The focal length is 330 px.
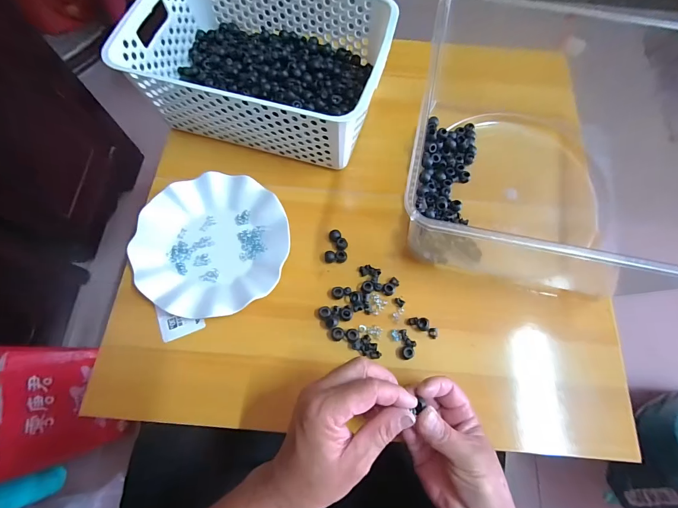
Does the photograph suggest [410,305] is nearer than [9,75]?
Yes

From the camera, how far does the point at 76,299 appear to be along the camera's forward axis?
2.889 feet

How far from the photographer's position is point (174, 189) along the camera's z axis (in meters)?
0.431

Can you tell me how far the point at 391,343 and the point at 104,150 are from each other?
0.934 m

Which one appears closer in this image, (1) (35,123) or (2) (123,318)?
(2) (123,318)

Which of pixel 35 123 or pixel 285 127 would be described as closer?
pixel 285 127

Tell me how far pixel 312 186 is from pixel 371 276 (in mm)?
151

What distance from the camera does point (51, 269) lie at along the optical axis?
0.819 meters

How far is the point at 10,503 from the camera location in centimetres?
63.8

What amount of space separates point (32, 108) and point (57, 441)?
687mm

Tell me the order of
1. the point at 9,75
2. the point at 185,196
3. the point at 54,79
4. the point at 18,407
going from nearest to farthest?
1. the point at 185,196
2. the point at 18,407
3. the point at 9,75
4. the point at 54,79

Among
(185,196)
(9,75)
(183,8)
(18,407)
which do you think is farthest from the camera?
(9,75)

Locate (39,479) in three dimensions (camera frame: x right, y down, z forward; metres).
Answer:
(-0.605, 0.458, 0.680)

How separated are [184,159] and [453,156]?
377mm

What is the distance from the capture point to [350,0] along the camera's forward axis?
44.0 cm

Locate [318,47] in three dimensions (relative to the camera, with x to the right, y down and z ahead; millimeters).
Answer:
(-27, -289, 480)

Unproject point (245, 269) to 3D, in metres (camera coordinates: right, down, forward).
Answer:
(-0.114, 0.020, 0.414)

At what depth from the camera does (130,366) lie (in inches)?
14.64

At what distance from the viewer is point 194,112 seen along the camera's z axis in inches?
16.99

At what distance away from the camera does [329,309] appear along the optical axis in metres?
0.387

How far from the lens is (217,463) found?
1.192 feet

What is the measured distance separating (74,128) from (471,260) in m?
0.943

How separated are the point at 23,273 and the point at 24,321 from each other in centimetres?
11.0
